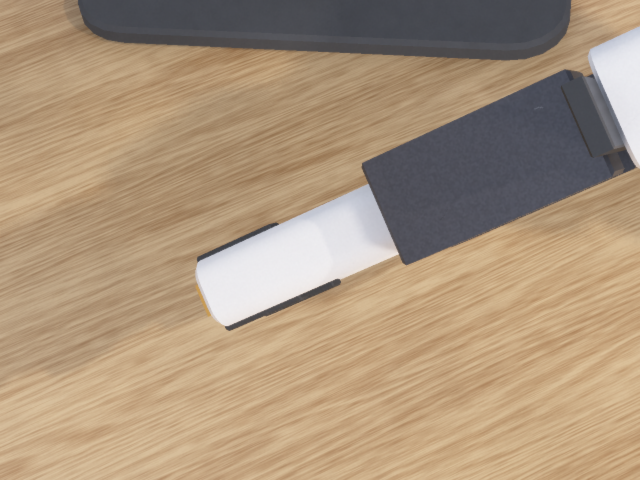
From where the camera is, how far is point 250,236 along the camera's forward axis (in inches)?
15.99

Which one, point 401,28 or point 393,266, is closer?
point 393,266

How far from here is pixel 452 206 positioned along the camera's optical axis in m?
0.37

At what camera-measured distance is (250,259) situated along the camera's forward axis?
399 millimetres

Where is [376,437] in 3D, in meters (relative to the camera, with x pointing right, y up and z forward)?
(0.020, -0.070, 0.505)

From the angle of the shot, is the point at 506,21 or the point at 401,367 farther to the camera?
the point at 506,21

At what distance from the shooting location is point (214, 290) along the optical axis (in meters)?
0.40

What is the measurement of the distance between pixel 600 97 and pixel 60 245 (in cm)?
28.9

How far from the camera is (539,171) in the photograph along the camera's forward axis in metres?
0.36

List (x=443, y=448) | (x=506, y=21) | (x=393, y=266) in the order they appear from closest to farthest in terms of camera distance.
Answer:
(x=443, y=448), (x=393, y=266), (x=506, y=21)

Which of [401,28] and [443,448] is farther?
[401,28]

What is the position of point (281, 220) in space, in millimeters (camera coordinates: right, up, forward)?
(-15, 8, 568)

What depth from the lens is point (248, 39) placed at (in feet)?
2.04

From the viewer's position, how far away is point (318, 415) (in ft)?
1.68

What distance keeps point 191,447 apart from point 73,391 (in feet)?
0.17

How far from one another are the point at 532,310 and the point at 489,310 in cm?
1.6

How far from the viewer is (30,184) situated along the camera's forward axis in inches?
23.27

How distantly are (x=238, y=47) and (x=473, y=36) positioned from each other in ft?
0.34

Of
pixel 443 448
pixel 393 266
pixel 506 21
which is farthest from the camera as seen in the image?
pixel 506 21

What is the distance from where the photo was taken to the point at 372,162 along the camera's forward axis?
37.4 cm

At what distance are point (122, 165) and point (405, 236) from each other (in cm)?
24.5

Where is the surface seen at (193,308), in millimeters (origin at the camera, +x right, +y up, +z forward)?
(-48, -26, 546)

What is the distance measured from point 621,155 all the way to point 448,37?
0.704 feet
